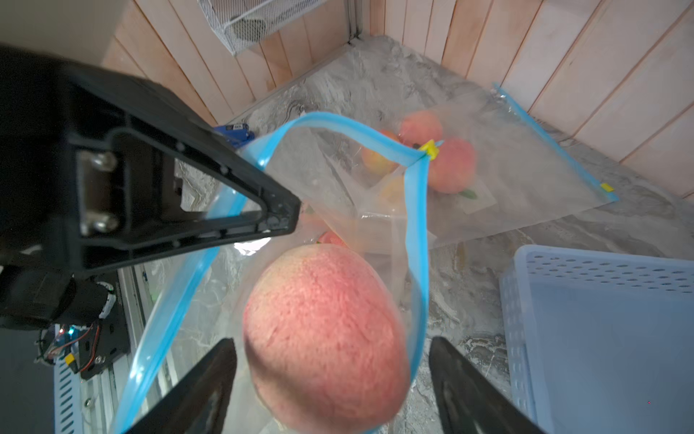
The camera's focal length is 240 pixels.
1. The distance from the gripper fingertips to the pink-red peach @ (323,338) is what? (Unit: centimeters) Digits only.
1.8
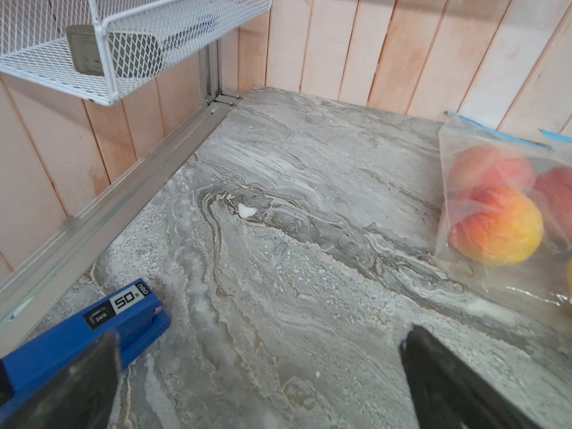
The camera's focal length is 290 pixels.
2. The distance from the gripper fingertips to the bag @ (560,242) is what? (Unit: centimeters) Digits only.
28.0
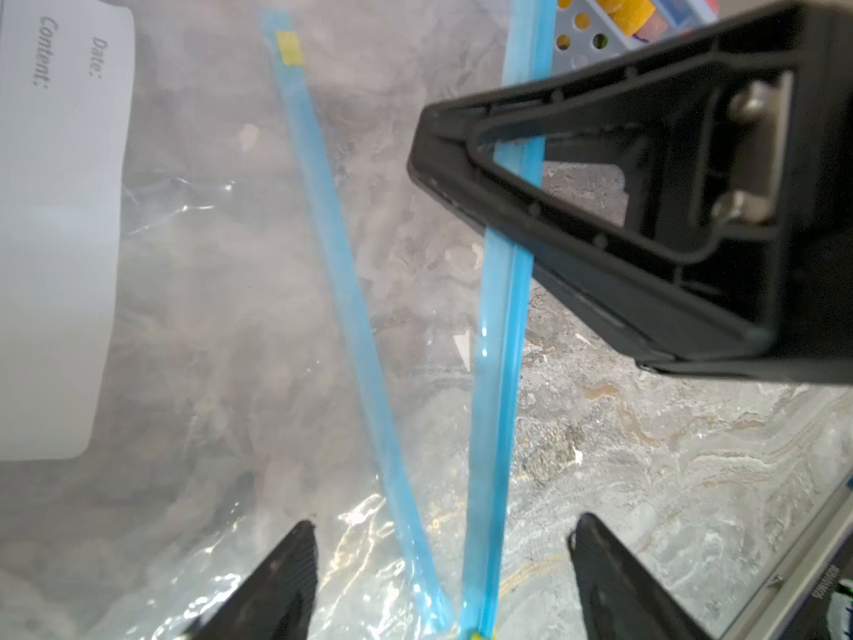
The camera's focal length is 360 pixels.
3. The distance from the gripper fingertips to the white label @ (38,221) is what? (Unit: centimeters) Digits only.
16.4
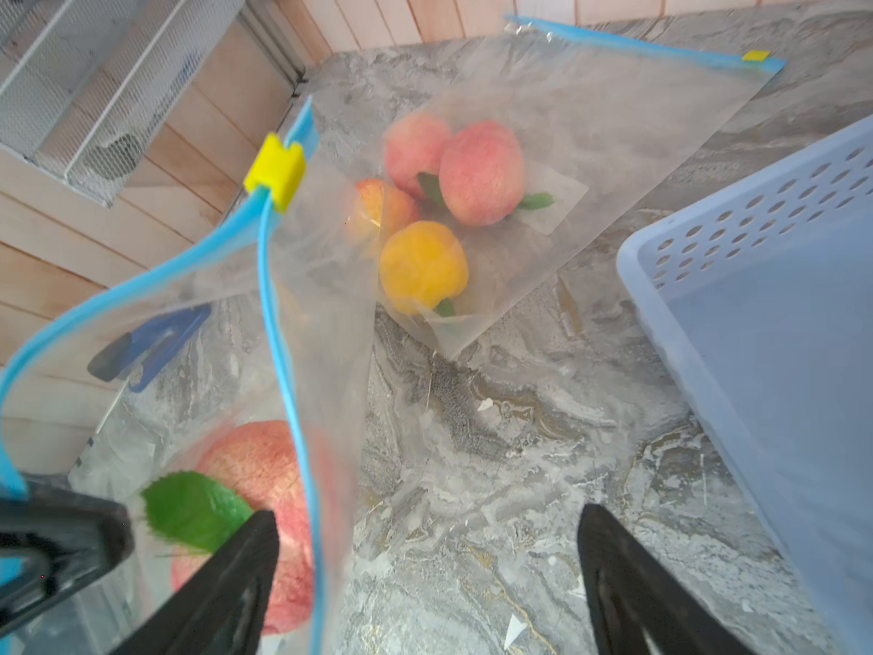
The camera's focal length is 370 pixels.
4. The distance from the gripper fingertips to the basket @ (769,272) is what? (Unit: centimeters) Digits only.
27.1
